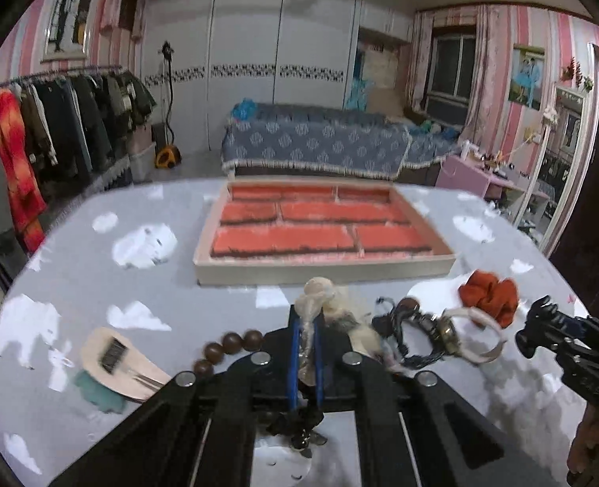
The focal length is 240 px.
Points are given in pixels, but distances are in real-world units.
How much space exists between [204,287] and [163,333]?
77 millimetres

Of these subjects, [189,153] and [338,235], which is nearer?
[338,235]

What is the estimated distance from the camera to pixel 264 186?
0.46m

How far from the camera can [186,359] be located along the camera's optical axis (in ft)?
0.63

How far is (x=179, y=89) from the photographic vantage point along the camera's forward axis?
261.1cm

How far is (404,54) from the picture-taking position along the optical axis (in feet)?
9.01

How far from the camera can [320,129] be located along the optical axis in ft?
4.79

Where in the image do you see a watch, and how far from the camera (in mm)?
(448, 336), 202 mm

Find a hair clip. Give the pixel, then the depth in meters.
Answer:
[118,360], 0.146 meters

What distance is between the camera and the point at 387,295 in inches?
10.80

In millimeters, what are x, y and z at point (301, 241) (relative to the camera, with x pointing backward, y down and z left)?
(-349, -2, -3)

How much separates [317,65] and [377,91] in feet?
3.31

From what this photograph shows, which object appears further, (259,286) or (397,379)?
(259,286)

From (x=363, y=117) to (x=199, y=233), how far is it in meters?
3.30

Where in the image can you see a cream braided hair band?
[317, 296]

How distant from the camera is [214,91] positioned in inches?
108.97

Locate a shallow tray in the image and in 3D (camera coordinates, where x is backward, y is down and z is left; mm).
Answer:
(324, 268), at (-268, 28, -27)

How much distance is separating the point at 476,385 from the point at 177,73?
387.8 cm

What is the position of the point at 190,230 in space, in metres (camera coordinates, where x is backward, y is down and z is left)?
(-0.355, -0.020, 0.171)

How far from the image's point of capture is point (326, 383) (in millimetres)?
66
